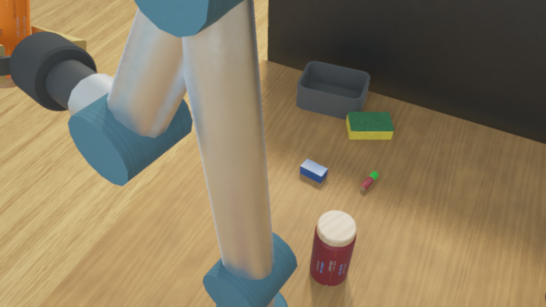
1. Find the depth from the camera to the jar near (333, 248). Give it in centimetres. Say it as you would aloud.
Seventy centimetres.
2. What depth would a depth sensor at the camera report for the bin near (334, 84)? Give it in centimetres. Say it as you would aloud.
One hundred fifteen centimetres.
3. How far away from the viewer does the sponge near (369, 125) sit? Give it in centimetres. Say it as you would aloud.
One hundred one centimetres.
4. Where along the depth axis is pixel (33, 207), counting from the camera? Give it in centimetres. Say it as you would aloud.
One hundred seventy-one centimetres.
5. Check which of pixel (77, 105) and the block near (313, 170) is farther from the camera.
The block near (313, 170).
